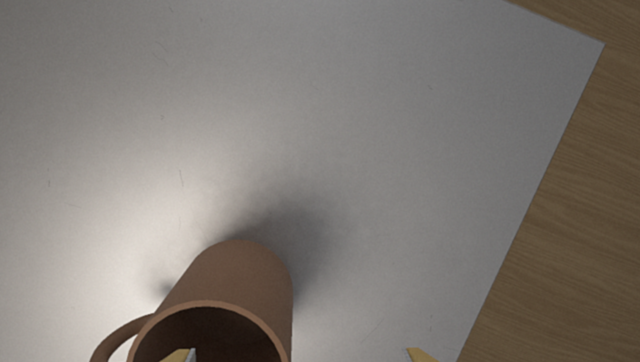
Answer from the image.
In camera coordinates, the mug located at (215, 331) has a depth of 33.8 cm.
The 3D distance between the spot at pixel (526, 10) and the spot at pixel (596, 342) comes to 119.9 cm.
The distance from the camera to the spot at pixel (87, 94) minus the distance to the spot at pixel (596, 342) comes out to -91.9 cm.
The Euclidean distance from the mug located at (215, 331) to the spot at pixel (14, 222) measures 16.2 cm.
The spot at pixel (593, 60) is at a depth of 32.9 cm.
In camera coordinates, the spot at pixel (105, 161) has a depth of 32.3 cm.
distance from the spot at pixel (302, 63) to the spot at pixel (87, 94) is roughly 14.8 cm
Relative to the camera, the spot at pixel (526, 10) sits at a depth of 32.3 cm.
